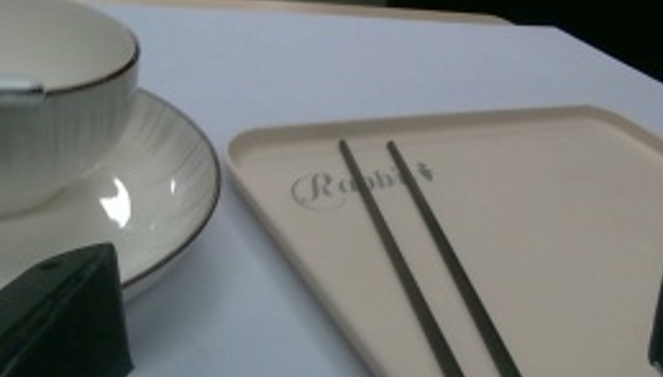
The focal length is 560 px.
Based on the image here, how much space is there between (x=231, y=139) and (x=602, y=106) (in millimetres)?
396

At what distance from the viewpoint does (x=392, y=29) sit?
0.58 m

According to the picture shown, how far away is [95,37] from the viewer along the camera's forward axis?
249 mm

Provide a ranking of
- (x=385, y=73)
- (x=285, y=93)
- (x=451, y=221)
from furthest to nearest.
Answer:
(x=385, y=73) > (x=285, y=93) > (x=451, y=221)

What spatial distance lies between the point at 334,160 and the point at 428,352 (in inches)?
5.58

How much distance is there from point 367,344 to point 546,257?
0.450 ft

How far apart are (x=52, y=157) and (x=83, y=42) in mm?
80

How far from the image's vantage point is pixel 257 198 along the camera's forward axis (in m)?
0.27

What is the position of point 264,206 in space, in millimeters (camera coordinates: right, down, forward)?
(-32, 9, 272)

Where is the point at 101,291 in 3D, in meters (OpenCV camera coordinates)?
(-0.034, 0.015, 0.081)

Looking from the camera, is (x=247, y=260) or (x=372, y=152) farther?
(x=372, y=152)

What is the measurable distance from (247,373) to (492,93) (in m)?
0.38

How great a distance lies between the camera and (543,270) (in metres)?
0.29

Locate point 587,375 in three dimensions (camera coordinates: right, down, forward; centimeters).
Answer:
(10.9, 8.0, 23.0)

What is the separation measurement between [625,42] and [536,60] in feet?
1.88

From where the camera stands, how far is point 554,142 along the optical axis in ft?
1.41

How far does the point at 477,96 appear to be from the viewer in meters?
0.48

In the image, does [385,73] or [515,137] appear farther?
[385,73]

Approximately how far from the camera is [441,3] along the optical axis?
1518mm

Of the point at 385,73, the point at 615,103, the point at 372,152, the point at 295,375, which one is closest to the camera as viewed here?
the point at 295,375

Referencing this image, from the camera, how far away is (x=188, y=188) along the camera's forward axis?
248 millimetres

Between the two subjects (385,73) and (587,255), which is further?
(385,73)

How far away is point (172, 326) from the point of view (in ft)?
0.67
